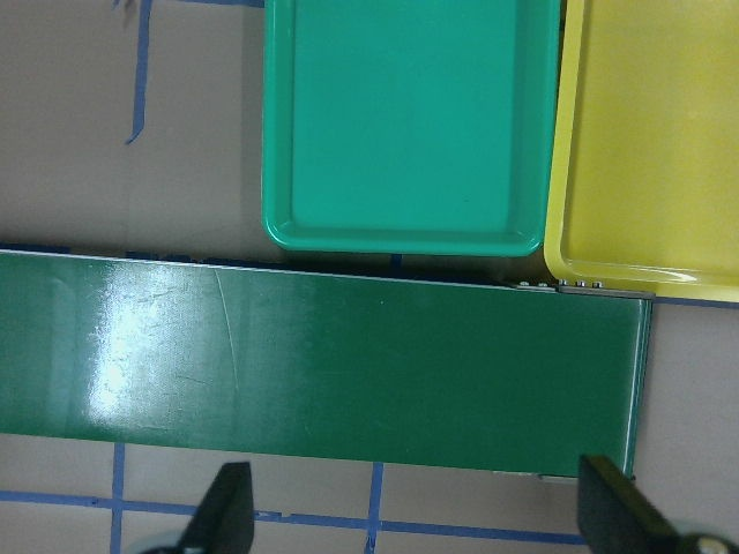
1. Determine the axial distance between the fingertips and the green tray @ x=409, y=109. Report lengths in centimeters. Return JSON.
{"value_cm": 34.6}
